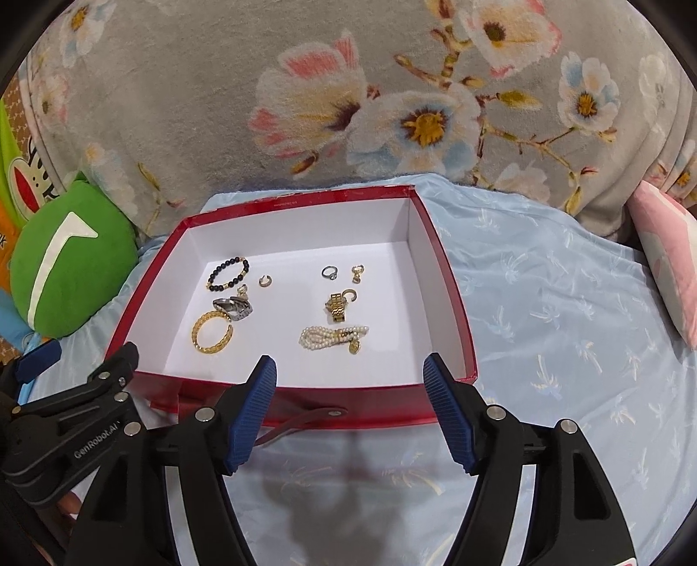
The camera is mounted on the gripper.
**Question:** Which of these is closer to the viewer: the spot at pixel (235, 455) or the spot at pixel (378, 176)?
**Answer:** The spot at pixel (235, 455).

**Question:** Is the spot at pixel (186, 409) farther from the camera than the spot at pixel (441, 314), or is it the other way around?
**Answer:** The spot at pixel (441, 314).

**Question:** What's the distance to the spot at pixel (278, 103) from the camera position, in centimeters?
**Answer:** 30.0 centimetres.

**Question:** For this image, determine the depth of the spot at pixel (354, 80). Report lengths in centimeters.
**Answer:** 27.8 centimetres.

